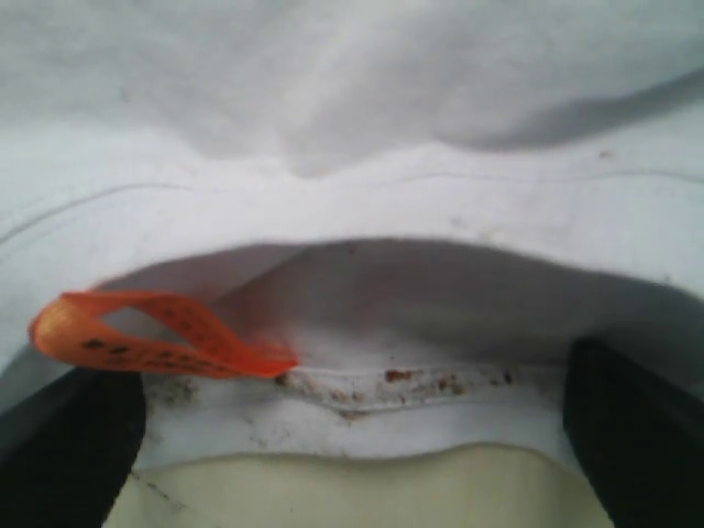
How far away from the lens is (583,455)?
0.368 feet

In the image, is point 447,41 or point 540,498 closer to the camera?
point 447,41

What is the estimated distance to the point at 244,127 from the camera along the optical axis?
10.1 centimetres

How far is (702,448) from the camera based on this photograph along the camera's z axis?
0.254 ft

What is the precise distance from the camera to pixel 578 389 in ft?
0.374

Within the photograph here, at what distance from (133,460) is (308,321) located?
0.046 metres

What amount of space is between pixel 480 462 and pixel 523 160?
0.069 metres

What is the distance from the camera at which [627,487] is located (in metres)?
0.097

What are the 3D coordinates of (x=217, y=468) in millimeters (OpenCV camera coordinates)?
(-30, 52, 124)

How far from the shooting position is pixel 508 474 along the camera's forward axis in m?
0.124

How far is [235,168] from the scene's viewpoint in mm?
103

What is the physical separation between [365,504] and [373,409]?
0.080 ft

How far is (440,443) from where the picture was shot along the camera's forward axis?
119 mm

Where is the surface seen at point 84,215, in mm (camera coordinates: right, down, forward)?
(-48, -4, 98)

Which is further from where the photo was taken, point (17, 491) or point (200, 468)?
point (200, 468)

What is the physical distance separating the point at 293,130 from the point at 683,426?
79 millimetres
